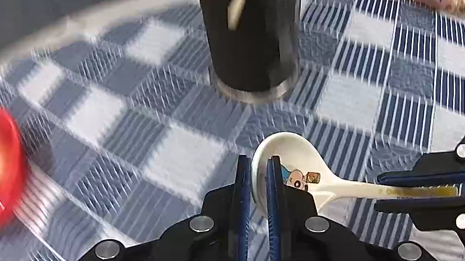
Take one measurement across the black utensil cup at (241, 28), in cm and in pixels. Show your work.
Physical span ~ 9.6 cm
Endpoints: (205, 29), (298, 27)
Apparent span = sqrt((298 - 205)**2 + (29 - 27)**2) = 93 px
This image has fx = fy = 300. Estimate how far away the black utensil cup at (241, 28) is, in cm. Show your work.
Distance from the camera = focal length * physical span / apparent span = 300 * 9.6 / 93 = 31.0 cm
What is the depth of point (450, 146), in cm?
31.6
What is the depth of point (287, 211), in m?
0.09
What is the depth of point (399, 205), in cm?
13.1
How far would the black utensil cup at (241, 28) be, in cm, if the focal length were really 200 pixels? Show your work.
Distance from the camera = focal length * physical span / apparent span = 200 * 9.6 / 93 = 20.6 cm
